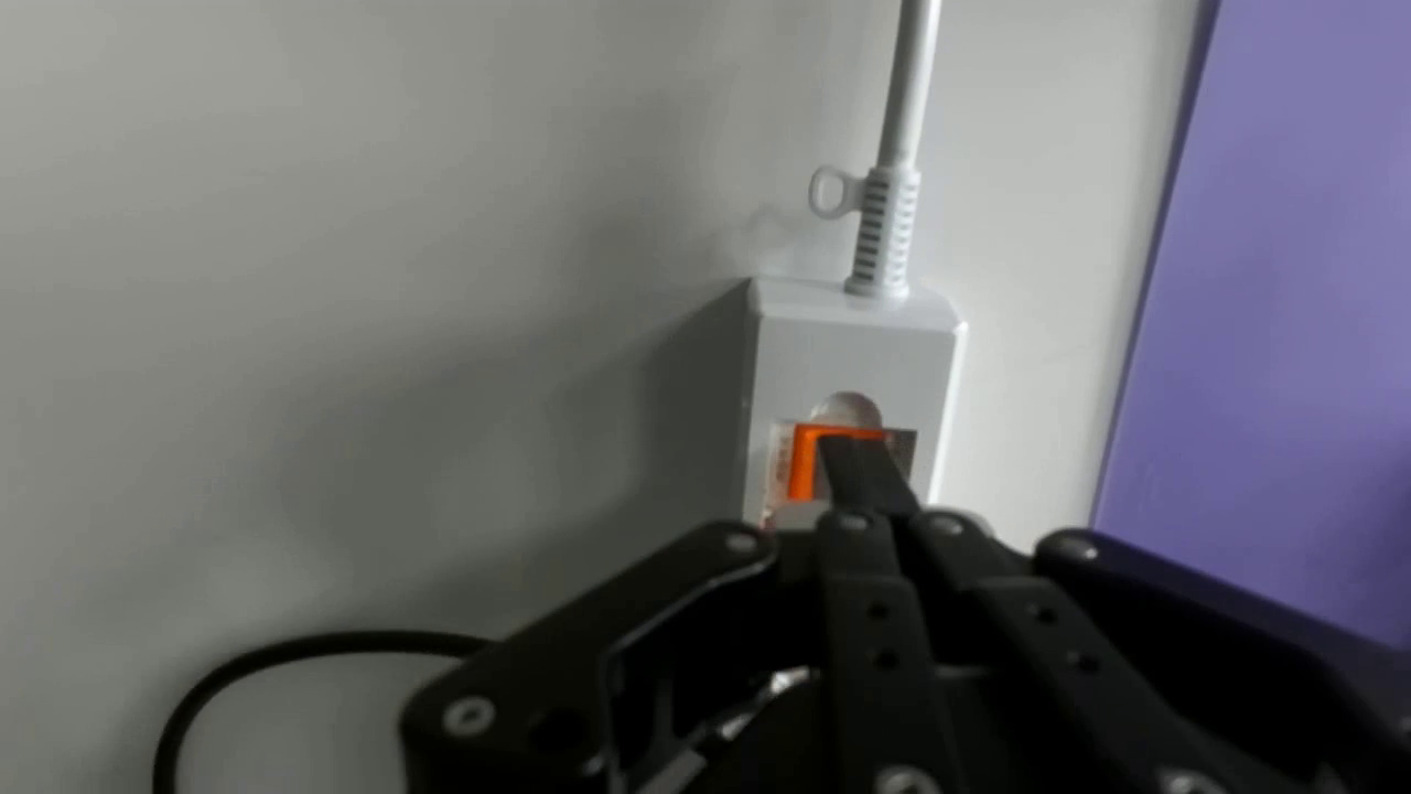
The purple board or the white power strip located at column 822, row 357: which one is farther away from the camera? The purple board, I'd say.
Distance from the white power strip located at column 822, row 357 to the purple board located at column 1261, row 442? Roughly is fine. Roughly 13 cm in a straight line.
